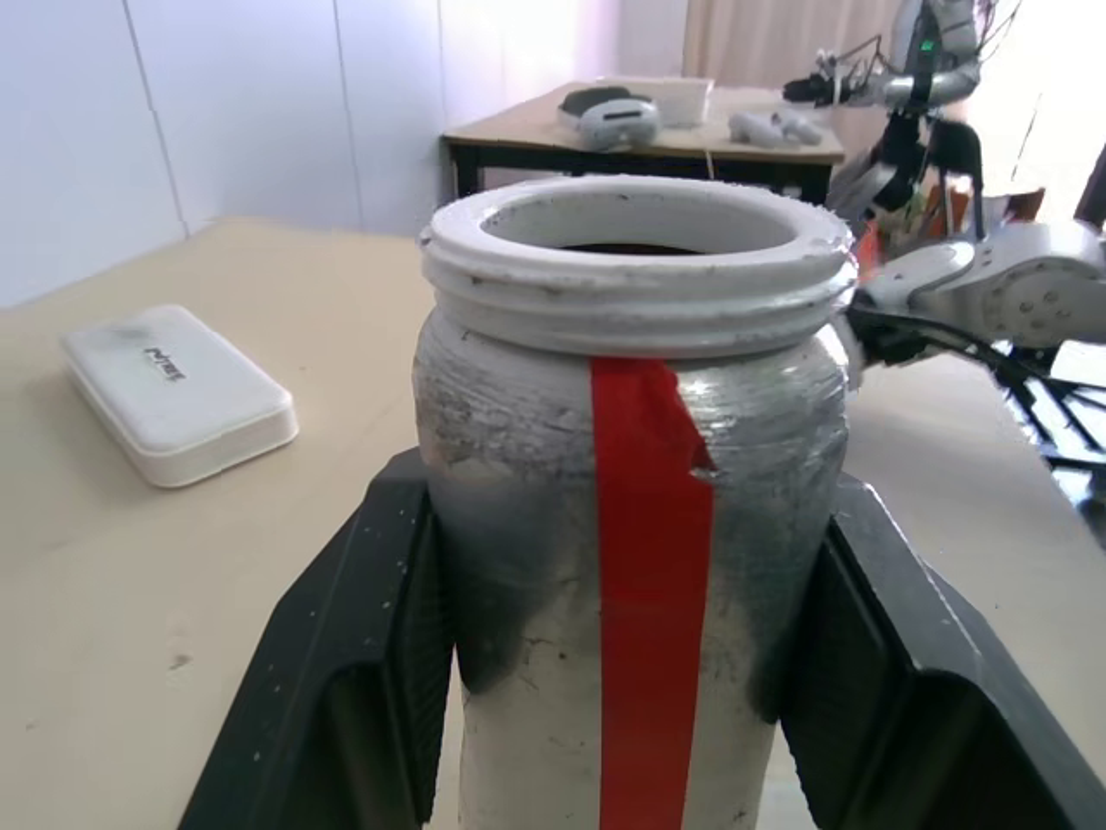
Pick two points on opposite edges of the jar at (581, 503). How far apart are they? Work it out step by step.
Actual span ≈ 3.9 cm
Edge pixels: (432, 503), (830, 503)
Apparent span = 830 - 432 = 398 px
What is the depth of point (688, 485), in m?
0.06
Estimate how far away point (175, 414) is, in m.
0.38
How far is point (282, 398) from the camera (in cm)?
38.9
